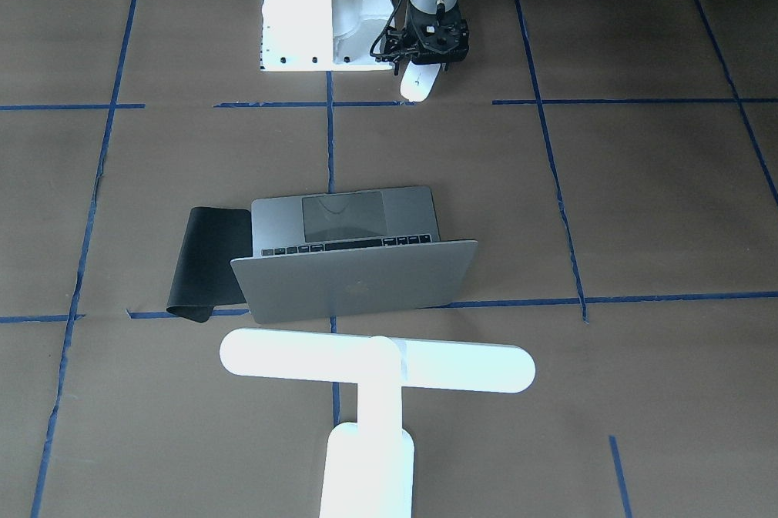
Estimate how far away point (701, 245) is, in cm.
91.1
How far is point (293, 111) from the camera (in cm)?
98.4
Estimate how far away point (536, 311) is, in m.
0.849
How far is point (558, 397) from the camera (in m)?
0.794
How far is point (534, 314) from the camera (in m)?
0.848
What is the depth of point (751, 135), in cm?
101.2
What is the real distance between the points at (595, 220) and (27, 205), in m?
0.961
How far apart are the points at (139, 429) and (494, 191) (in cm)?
67.6
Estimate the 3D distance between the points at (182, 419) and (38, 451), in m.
0.196
